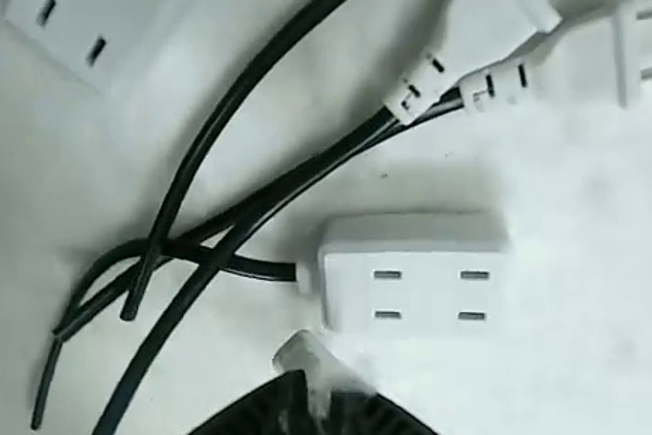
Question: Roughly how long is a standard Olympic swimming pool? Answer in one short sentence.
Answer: An Olympic swimming pool is 50 metres long.

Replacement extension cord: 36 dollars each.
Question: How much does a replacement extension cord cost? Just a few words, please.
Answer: 36 dollars each

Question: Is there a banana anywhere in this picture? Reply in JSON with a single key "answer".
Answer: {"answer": "no"}

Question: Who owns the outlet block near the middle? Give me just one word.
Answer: Unknown

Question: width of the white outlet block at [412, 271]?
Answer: Around 3.3 cm across.

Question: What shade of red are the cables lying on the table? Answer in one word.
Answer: Black

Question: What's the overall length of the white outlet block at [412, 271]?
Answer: Somewhere around 4.8 cm.

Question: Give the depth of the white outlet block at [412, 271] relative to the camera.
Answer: Its depth is about 16.1 cm.

